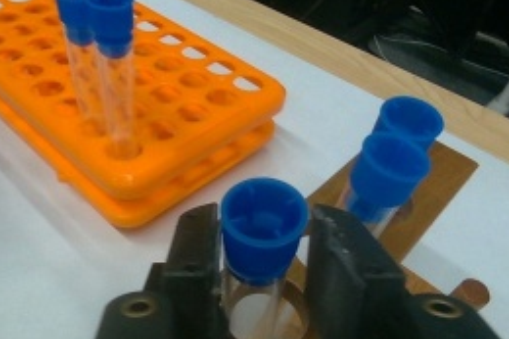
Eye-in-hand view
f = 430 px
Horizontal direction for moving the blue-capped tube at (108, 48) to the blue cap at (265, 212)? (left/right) right
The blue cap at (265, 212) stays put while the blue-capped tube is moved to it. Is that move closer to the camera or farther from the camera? closer
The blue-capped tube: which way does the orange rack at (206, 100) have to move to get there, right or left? left
